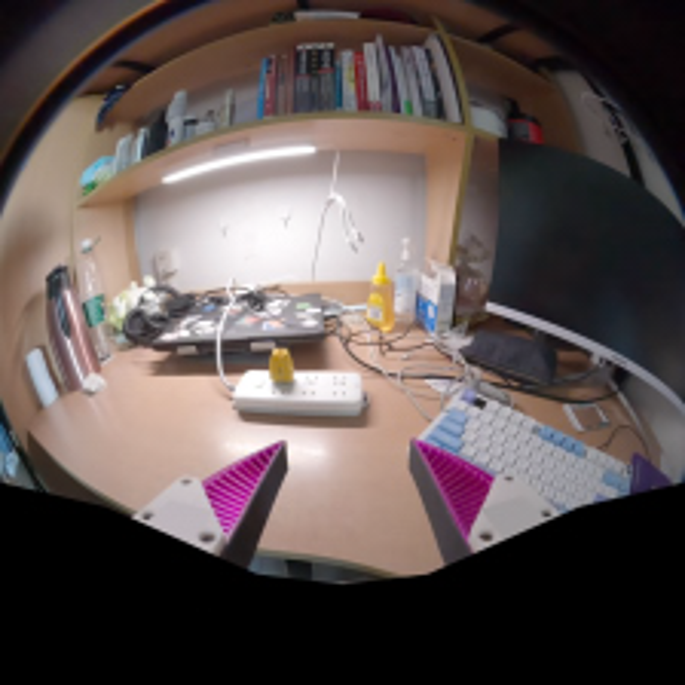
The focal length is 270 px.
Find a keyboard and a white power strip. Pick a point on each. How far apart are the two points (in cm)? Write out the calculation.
Keyboard: at (521, 448), depth: about 23.1 cm
White power strip: at (301, 392), depth: about 35.2 cm
Offset across the image: about 26.0 cm
Depth offset = 35.2 - 23.1 = 12.1 cm
Distance = sqrt(offset across the image^2 + depth offset^2) = sqrt(26.0^2 + 12.1^2) = 28.7 cm
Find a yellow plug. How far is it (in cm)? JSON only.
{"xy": [282, 365], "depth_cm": 35.8}
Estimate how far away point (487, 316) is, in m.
0.612
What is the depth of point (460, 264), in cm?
58.9
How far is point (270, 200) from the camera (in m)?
0.746
